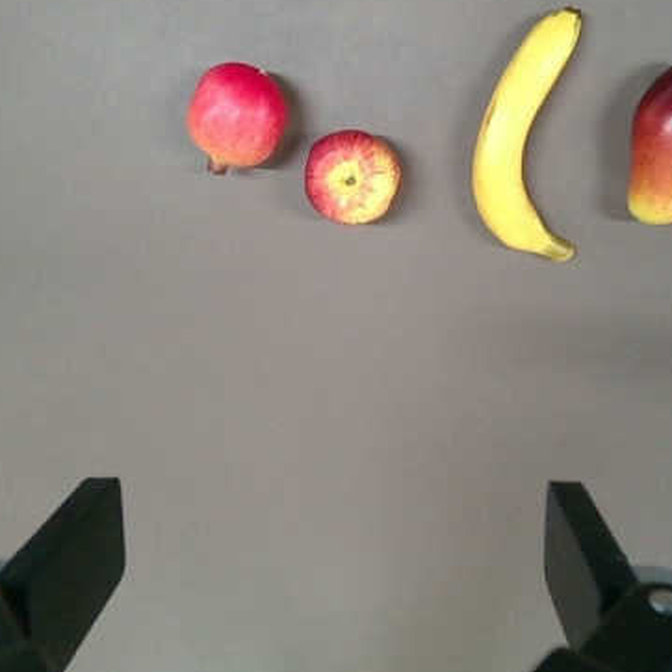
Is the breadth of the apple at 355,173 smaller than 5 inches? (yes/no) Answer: yes
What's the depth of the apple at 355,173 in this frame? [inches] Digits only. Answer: 21.1
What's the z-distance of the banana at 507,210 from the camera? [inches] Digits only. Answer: 21.7
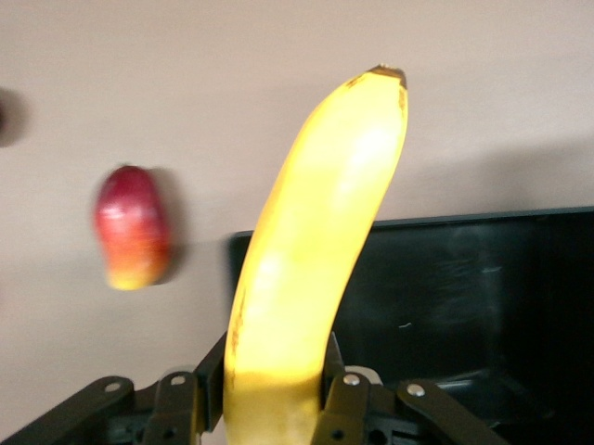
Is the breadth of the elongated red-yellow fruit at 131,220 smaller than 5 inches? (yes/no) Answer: yes
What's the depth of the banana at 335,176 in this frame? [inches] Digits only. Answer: 4.3
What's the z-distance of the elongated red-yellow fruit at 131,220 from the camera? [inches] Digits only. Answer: 12.7
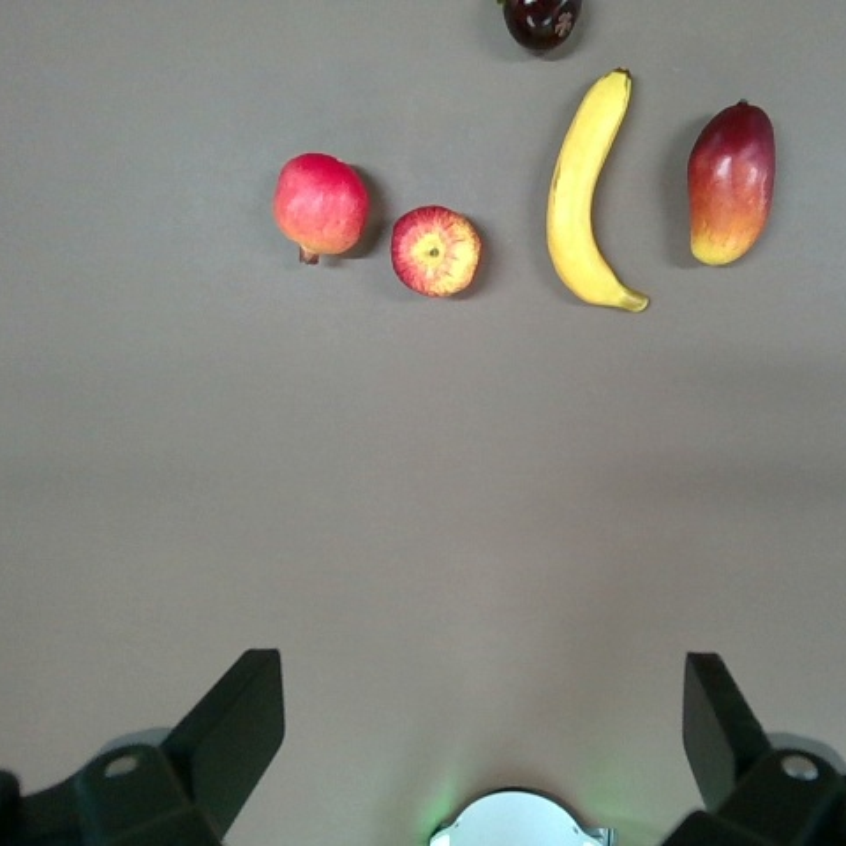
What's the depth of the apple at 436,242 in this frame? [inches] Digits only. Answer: 21.4
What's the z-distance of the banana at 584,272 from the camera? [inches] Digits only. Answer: 22.4
